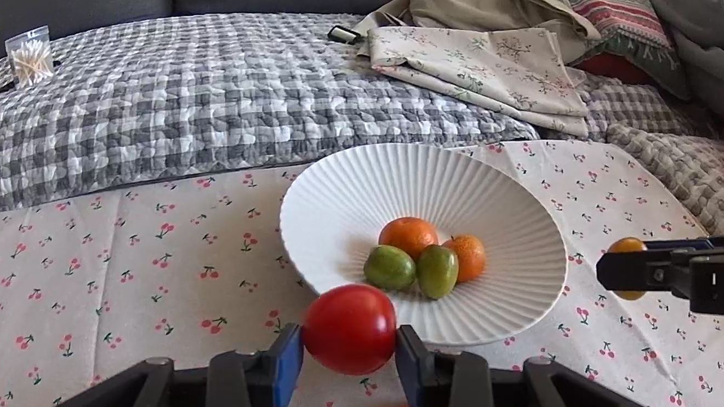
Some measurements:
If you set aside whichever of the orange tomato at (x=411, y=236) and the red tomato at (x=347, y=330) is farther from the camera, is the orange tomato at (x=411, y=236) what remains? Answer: No.
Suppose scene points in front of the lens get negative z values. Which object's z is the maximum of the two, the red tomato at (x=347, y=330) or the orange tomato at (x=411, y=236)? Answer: The red tomato.
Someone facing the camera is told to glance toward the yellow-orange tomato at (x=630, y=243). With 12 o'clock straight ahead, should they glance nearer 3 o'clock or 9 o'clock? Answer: 9 o'clock.
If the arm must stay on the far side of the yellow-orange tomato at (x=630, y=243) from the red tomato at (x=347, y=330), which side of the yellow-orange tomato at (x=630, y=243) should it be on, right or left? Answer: Right.
